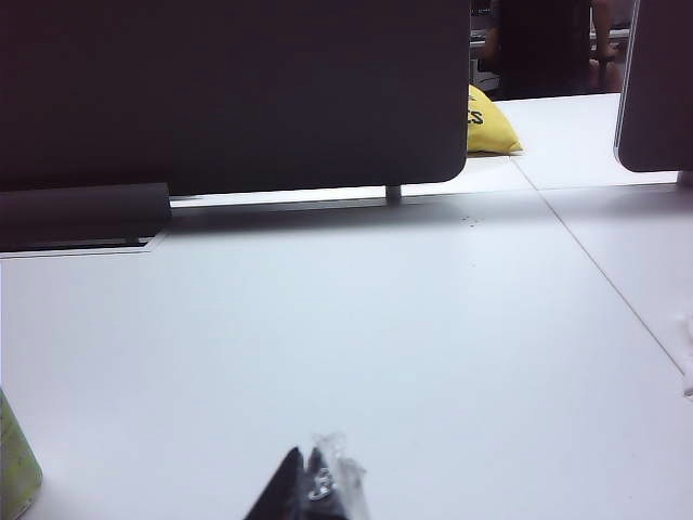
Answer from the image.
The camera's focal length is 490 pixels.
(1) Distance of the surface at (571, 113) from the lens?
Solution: The distance between the lens and the surface at (571, 113) is 117 cm.
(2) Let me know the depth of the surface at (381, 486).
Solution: Measured from the camera, the surface at (381, 486) is 28 cm away.
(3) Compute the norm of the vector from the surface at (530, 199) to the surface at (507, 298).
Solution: Taking depth into account, the surface at (530, 199) and the surface at (507, 298) are 27 cm apart.
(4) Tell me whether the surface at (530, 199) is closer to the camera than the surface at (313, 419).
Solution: nope
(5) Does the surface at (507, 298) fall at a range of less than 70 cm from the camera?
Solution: yep
